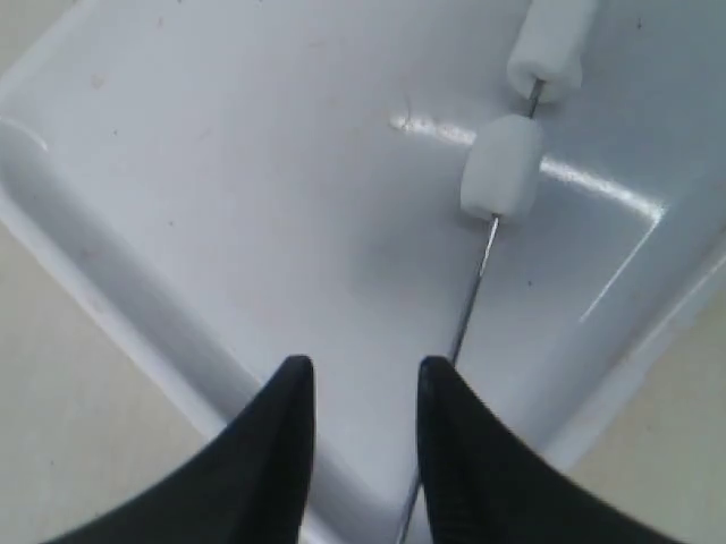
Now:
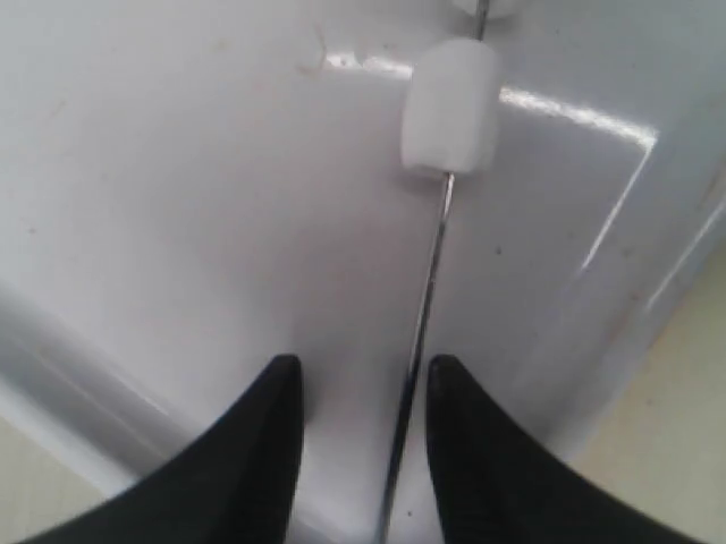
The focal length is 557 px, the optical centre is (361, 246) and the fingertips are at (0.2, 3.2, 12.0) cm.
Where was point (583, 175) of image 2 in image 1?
[602, 232]
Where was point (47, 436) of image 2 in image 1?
[168, 383]
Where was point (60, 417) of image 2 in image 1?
[179, 370]
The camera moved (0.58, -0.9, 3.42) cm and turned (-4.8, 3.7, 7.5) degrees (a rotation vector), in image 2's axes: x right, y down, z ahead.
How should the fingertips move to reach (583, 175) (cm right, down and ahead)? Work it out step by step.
Same point in image 1: (602, 232)
Lens distortion: small
With the camera's turn undone = (602, 232) rotated by (4.8, -3.7, -7.5) degrees = (555, 158)
Shift in x = 555 - 583 = -28 px
Pixels from centre = 555 - 361 = 194 px
Depth = (focal length · move right - pixels from centre · move ahead) / shift = (557 · 0.58 - 194 · 3.42) / (-28) = (323.06 - 663.48) / (-28) = -340.42 / (-28) = 12.2 cm
Right of the camera = (x - centre x) · depth / focal length = (583 - 361) · 12.2 / 557 = 4.9 cm
Down from the camera = (y - centre y) · depth / focal length = (175 - 246) · 12.2 / 557 = -1.6 cm
From the fingertips = (right, down, depth) - fingertips = (4.9, -1.6, 12.2) - (0.2, 3.2, 12.0) = (4.7, -4.8, 0.2) cm
Between the fingers? no
